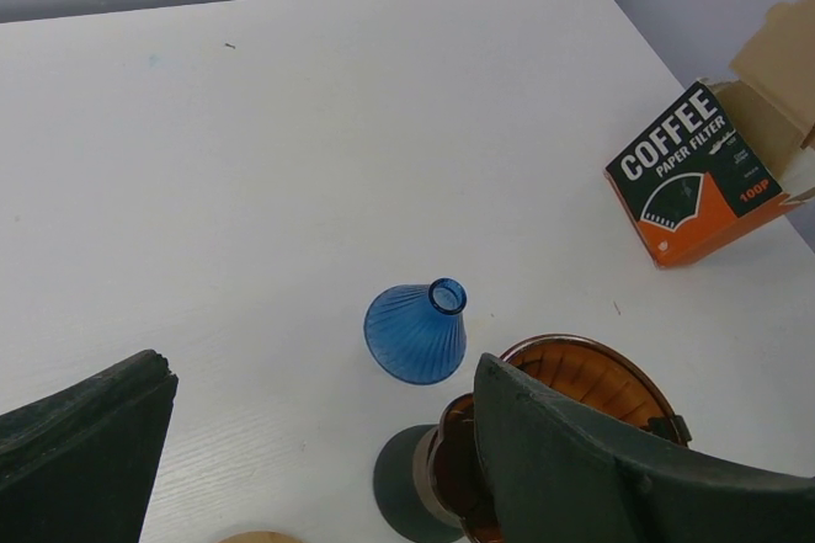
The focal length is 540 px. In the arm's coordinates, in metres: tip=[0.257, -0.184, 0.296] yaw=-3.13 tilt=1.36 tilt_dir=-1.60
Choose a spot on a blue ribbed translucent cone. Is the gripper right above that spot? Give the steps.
Blue ribbed translucent cone: pixel (415, 320)
Where the gripper would land: (261, 491)
Gap right in the picture ≈ 0.110 m
Gap up in the picture ≈ 0.127 m
Picture right, in the arm's axes = (cos(yaw), sin(yaw)) = (cos(-3.13), sin(-3.13)) = (-1.000, -0.012)
Picture up, in the arm's axes = (-sin(yaw), cos(yaw)) = (0.012, -1.000)
Move = gap right * picture right + gap up * picture up = 0.110 * (-1.000, -0.012) + 0.127 * (0.012, -1.000) = (-0.108, -0.128) m
Goal = tip + move = (0.257, -0.184) + (-0.108, -0.128) = (0.149, -0.312) m
Length of the move = sqrt((-0.108)^2 + (-0.128)^2) = 0.167 m
Lined up (within 0.02 m)? 0.167 >= 0.02, so no
